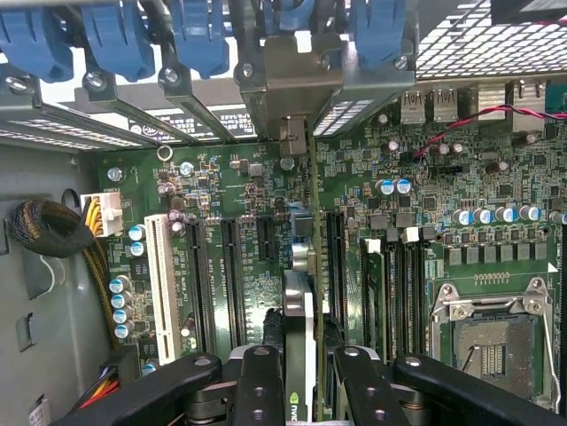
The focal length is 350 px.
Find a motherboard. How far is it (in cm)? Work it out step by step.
Location: (441, 241)
Endpoints: (123, 220), (561, 265)
Size in the image = √((561 − 123)² + (265 − 220)²) = 440 px
True size ≈ 26.7 cm
Depth = focal length × true size ÷ size in the image = 350 × 26.7 ÷ 440 = 21.2 cm
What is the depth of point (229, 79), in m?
0.094
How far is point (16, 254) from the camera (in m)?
0.147
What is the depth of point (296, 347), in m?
0.130
